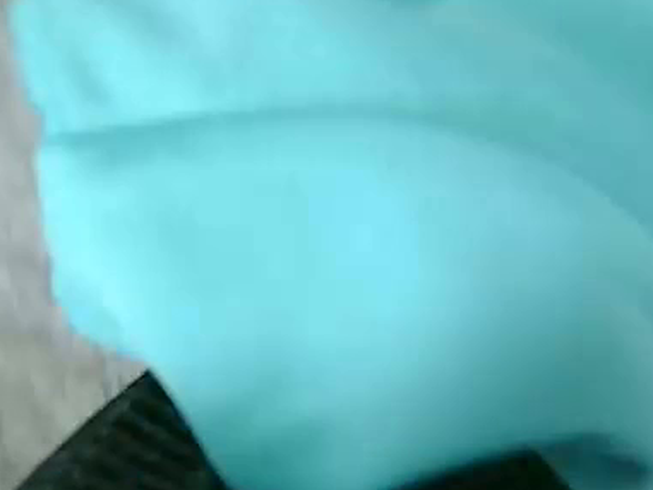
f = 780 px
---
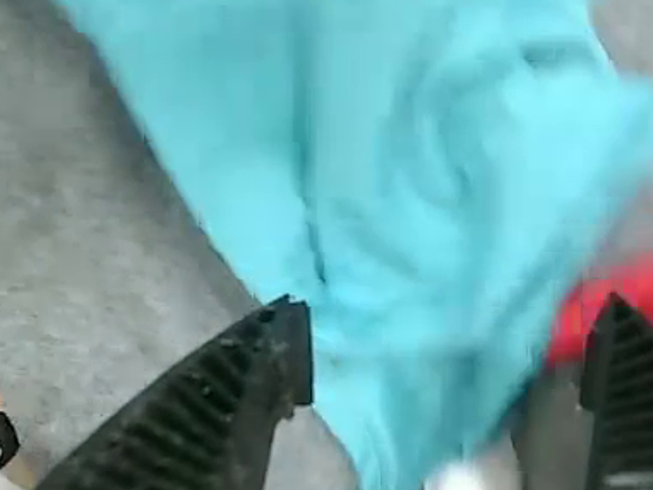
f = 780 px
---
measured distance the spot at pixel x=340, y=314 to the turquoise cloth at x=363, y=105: 2.8 inches
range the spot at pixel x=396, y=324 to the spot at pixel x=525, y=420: 2.5 inches
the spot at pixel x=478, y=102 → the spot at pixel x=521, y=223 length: 1.7 inches
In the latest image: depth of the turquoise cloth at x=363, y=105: 9.7 inches
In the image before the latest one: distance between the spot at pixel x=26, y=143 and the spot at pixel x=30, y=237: 1.0 inches
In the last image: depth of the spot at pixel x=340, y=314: 10.5 inches
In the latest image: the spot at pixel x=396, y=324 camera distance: 10.6 inches
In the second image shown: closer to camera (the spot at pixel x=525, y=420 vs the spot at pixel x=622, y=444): The spot at pixel x=622, y=444
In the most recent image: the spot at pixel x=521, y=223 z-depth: 10.2 inches
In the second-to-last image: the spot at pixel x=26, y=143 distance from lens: 7.4 inches
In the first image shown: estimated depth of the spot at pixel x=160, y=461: 3.8 inches
